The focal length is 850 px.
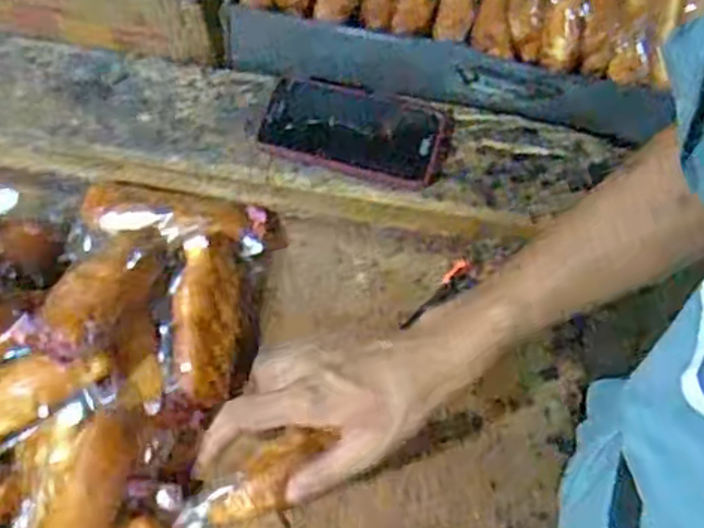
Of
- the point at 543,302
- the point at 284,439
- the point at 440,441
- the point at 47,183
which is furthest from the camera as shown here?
the point at 47,183

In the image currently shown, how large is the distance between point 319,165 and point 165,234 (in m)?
0.135

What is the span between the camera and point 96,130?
0.705 metres

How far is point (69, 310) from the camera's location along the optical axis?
606mm

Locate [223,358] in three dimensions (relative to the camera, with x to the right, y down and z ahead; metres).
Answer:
(-0.097, 0.070, 0.648)

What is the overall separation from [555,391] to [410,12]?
0.317m

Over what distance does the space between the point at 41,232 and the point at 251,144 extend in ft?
0.639

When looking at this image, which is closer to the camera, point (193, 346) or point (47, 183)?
point (193, 346)

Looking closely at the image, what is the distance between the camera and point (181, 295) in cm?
64.4

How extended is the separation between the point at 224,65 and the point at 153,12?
0.077m

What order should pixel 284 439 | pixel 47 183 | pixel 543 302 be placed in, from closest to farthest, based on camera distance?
pixel 543 302
pixel 284 439
pixel 47 183

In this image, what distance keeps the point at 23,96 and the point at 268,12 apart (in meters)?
0.233

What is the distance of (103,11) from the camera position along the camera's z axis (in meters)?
0.721

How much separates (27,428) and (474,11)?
458 mm

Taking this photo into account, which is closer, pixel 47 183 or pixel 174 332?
pixel 174 332

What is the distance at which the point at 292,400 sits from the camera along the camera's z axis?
0.544 m

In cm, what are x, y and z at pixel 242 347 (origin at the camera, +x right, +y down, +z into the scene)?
(-8.4, 6.3, 66.0)

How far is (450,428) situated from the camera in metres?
0.655

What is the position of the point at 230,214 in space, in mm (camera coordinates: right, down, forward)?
(-101, -42, 705)

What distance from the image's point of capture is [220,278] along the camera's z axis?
0.675 meters

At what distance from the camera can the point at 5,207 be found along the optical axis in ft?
2.397

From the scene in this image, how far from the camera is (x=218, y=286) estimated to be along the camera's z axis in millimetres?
672

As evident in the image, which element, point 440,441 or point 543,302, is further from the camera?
point 440,441
